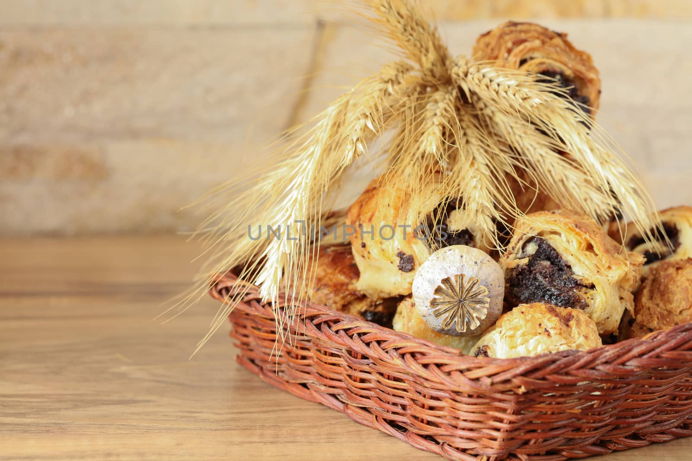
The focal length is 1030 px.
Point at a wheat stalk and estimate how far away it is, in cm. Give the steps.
Location: (561, 133)
Endpoints: (459, 56), (659, 218)
Size in pixels = sqrt((659 - 459)^2 + (218 - 56)^2) = 257 px
True size: about 10.9 cm
Distance from the camera = focal length * true size / size in pixels = 1030 * 10.9 / 257 = 43.7 cm
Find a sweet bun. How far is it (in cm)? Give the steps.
Location: (570, 267)
Endpoints: (509, 243), (631, 292)
Size in pixels = sqrt((631 - 509)^2 + (292 - 243)^2) = 131 px
True size: about 5.4 cm
Distance from the camera = focal length * true size / size in pixels = 1030 * 5.4 / 131 = 42.5 cm
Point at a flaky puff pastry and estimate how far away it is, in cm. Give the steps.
Location: (397, 236)
Endpoints: (357, 264), (448, 203)
Size in pixels = sqrt((448 - 357)^2 + (264 - 203)^2) = 110 px
True size: about 4.7 cm
Distance from the camera = focal length * true size / size in pixels = 1030 * 4.7 / 110 = 44.0 cm
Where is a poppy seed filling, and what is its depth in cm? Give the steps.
Location: (545, 278)
Endpoints: (519, 256), (587, 304)
Size in pixels = sqrt((587 - 519)^2 + (304 - 256)^2) = 83 px
True size: about 3.4 cm
Distance from the camera = focal length * true size / size in pixels = 1030 * 3.4 / 83 = 42.2 cm
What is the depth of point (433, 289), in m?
0.40
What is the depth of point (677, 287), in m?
0.43
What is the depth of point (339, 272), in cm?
46.4
